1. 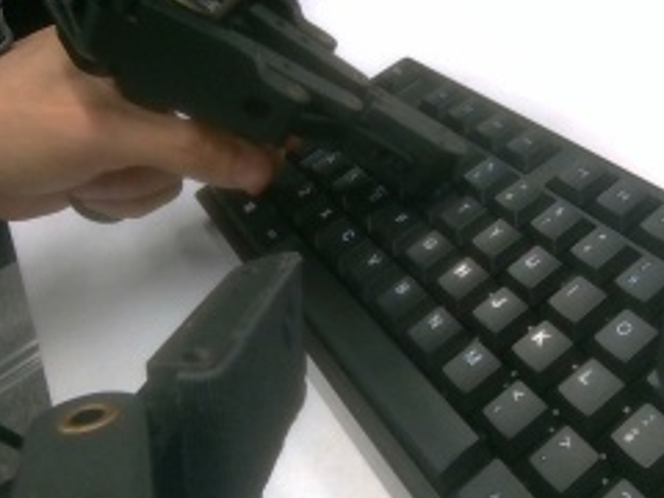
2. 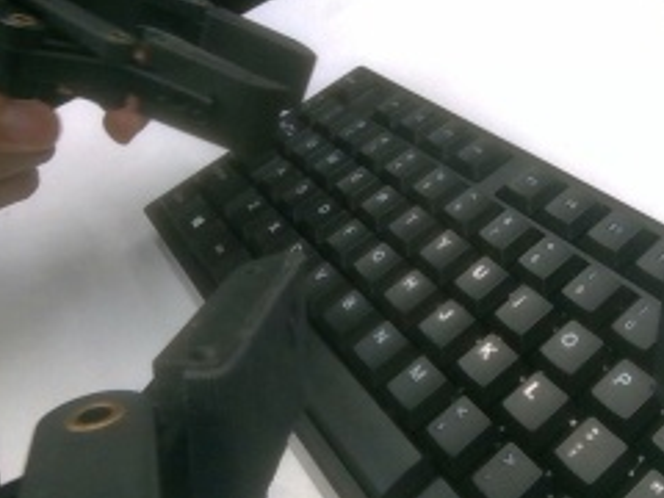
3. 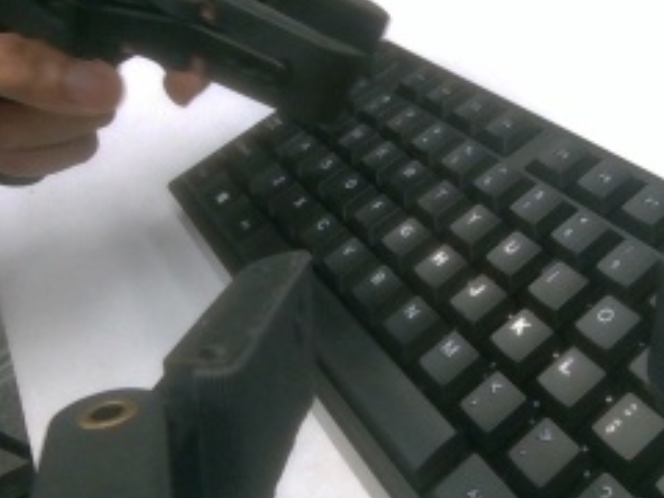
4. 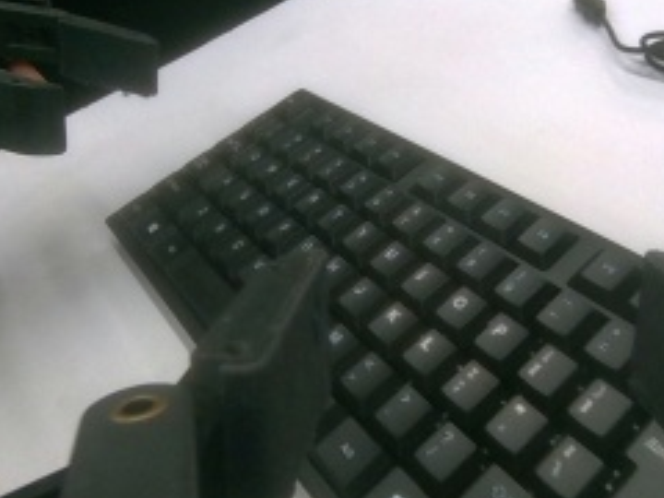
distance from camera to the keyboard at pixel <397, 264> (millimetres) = 223
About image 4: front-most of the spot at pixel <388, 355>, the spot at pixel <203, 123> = spot at pixel <388, 355>
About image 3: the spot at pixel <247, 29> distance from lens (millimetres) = 165
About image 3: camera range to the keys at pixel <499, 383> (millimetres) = 156
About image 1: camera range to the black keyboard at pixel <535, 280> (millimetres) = 183
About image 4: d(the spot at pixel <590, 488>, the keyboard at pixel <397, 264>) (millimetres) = 105
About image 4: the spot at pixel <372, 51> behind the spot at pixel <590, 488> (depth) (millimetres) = 257
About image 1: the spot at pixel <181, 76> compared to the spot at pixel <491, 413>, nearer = spot at pixel <491, 413>
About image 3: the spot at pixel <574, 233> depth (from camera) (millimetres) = 177
